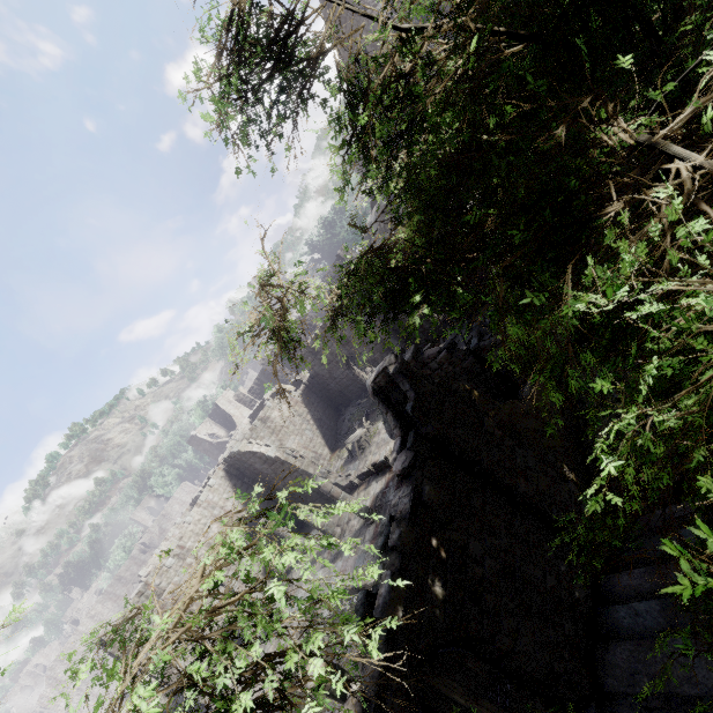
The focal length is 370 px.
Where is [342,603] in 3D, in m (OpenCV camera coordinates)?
(-0.59, 10.57, 15.71)

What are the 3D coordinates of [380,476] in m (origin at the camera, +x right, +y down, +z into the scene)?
(1.28, 6.39, 19.46)

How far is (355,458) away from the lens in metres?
24.8

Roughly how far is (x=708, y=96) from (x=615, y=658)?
8867 mm

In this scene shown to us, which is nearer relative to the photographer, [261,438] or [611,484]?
[611,484]

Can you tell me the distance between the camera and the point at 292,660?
1.67m

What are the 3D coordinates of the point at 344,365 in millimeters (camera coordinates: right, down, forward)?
(-912, 801, 29149)

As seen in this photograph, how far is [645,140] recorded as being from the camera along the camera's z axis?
225 cm

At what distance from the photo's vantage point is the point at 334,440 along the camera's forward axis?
100ft

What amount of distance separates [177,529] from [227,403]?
19077 millimetres

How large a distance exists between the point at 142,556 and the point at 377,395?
67.7 metres

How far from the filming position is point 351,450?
86.5ft

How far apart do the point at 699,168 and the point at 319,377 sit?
29706mm

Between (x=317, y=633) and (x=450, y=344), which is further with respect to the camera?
(x=450, y=344)

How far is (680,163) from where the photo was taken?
1921 mm

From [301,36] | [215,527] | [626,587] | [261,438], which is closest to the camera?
[301,36]

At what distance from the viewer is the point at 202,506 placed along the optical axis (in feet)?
74.8

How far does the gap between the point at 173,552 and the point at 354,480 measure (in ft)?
35.5

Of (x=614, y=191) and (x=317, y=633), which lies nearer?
(x=317, y=633)

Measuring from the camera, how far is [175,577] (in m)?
20.2

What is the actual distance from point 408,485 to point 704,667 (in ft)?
17.1

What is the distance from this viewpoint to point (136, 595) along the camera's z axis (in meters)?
18.9

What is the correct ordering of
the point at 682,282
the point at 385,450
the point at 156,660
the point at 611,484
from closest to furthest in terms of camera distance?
1. the point at 682,282
2. the point at 156,660
3. the point at 611,484
4. the point at 385,450
